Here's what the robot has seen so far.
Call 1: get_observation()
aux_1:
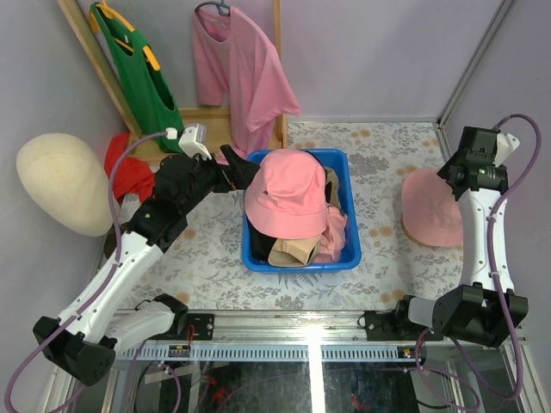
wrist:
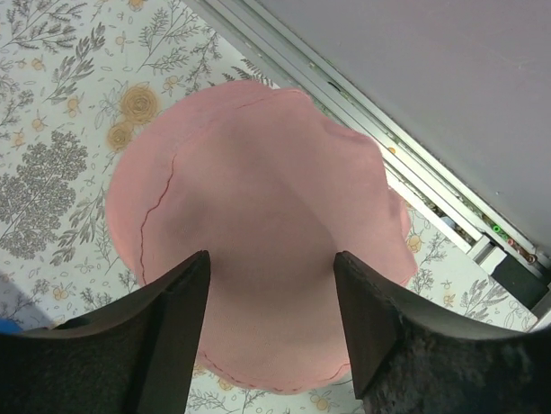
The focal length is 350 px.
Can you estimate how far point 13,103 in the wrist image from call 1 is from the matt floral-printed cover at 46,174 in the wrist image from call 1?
92 millimeters
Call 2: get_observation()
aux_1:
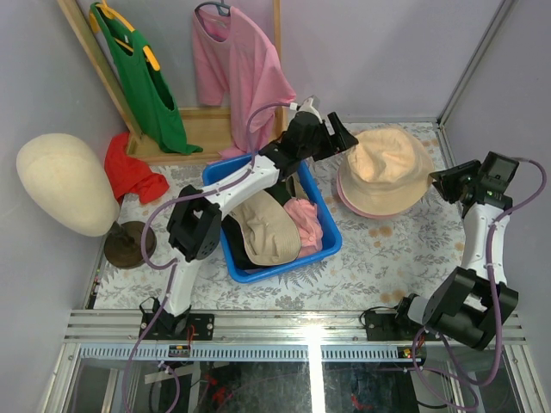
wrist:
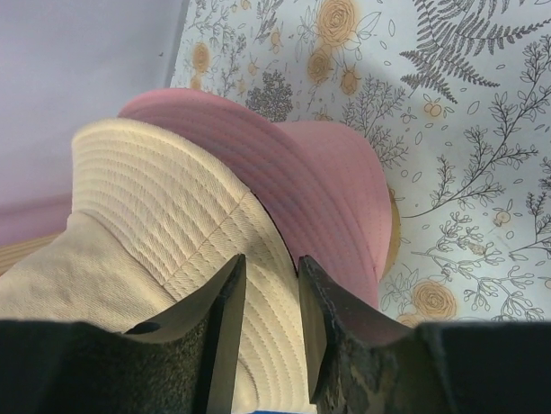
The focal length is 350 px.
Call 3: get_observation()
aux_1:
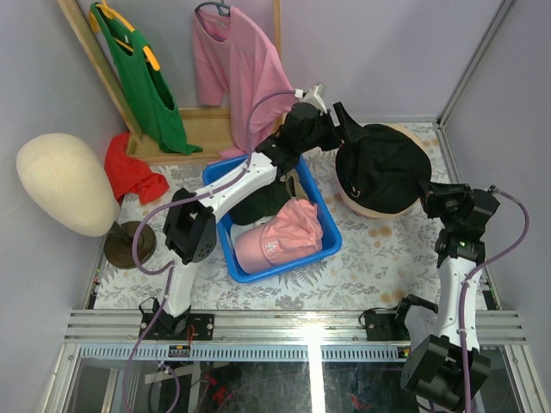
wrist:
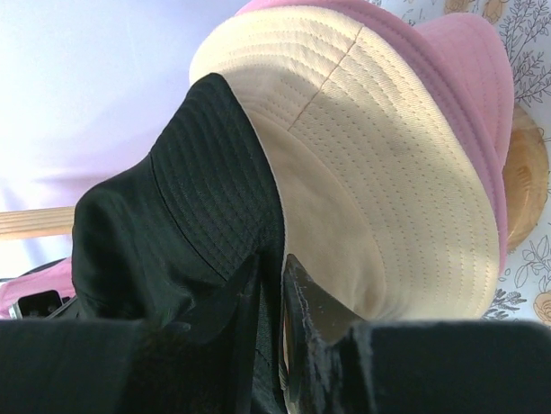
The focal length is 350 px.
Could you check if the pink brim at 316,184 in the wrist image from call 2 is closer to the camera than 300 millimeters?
yep
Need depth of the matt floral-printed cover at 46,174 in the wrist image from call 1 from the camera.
398 millimeters
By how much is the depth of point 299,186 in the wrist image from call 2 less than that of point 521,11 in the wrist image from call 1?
28 millimeters
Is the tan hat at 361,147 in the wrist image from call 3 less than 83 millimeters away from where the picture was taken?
nope
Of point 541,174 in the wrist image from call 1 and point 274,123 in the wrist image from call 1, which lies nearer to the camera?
point 274,123 in the wrist image from call 1
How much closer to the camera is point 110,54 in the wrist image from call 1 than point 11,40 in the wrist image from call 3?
61 millimeters
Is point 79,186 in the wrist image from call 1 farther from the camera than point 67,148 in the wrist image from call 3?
nope
